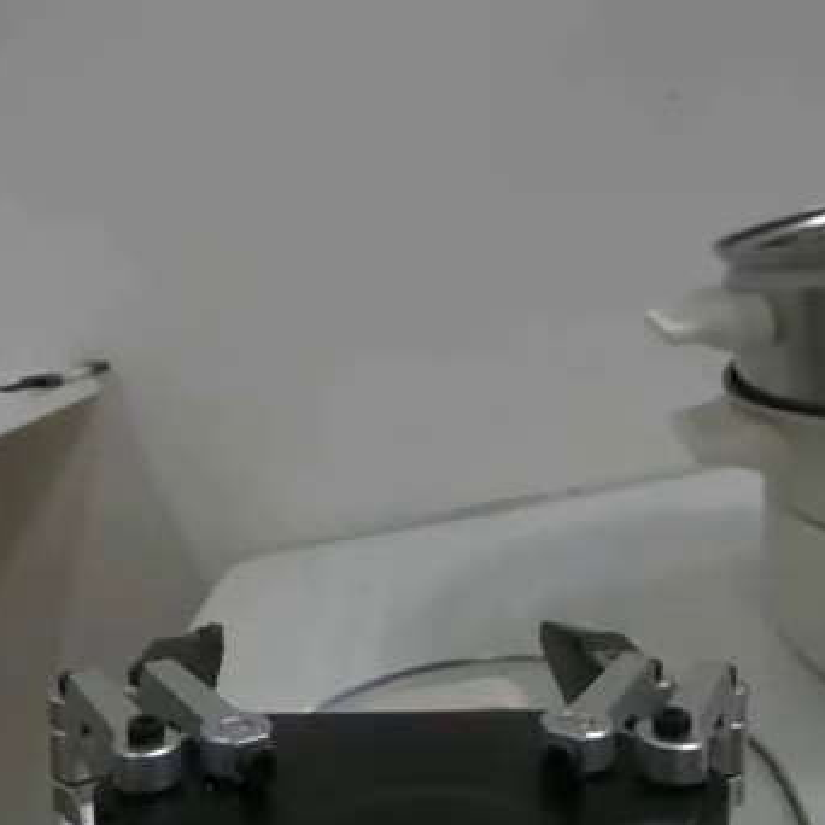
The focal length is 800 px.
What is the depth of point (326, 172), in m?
0.69
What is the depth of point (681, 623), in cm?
47.8
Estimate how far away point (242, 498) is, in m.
0.78
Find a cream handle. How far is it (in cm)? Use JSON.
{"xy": [724, 319], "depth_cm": 36.5}
